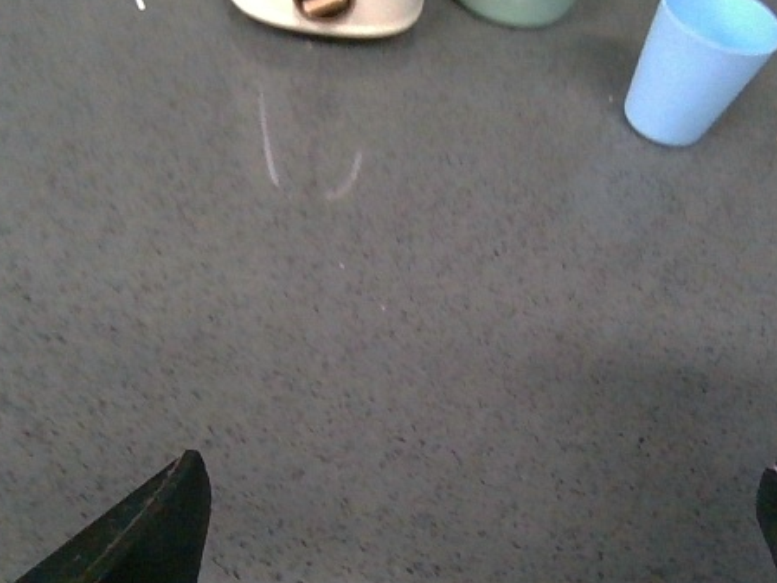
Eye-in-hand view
displacement to the cup seen at (715, 49), fingertip origin, gripper axes
(Unit: millimetres)
Right 166 mm, up 14 mm and forward 350 mm
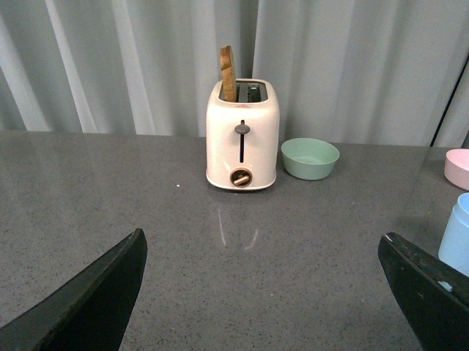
displacement to the cup seen at (453, 252), fingertip origin, gripper axes
(Unit: millimetres)
Right 286 mm, down 211 mm and forward 210 mm
